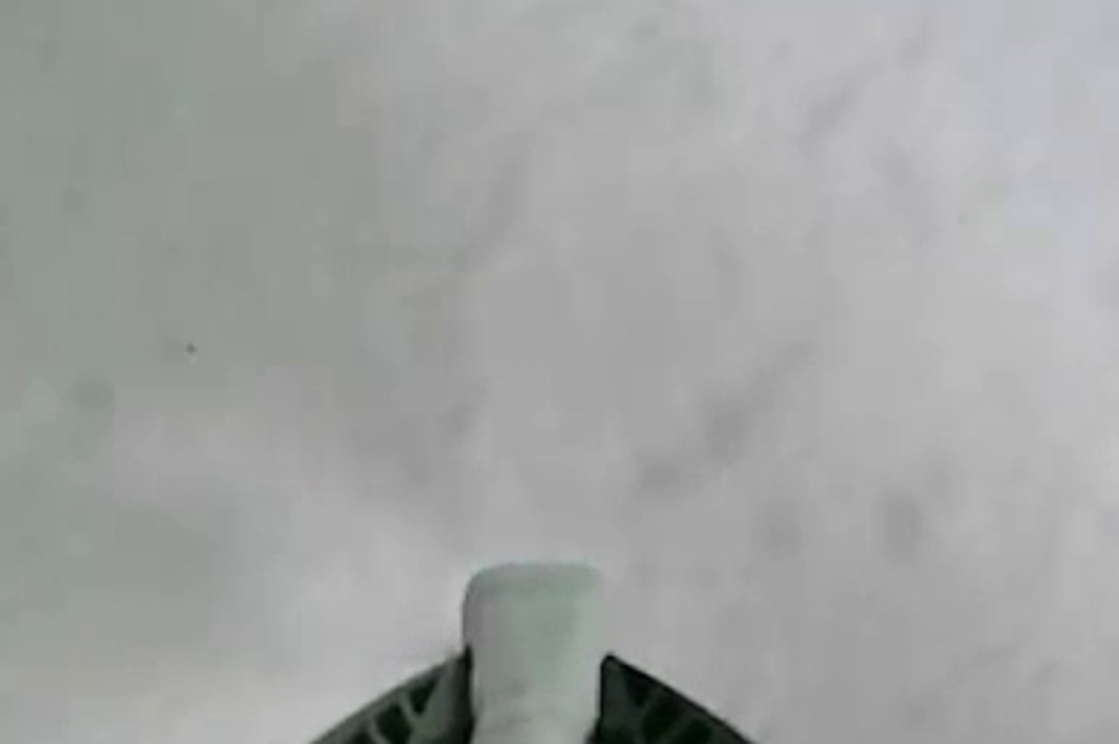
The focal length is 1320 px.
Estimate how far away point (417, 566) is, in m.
0.163
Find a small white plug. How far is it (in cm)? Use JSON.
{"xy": [531, 631], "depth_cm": 12.6}
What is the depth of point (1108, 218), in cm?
18.6
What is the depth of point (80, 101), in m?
0.155
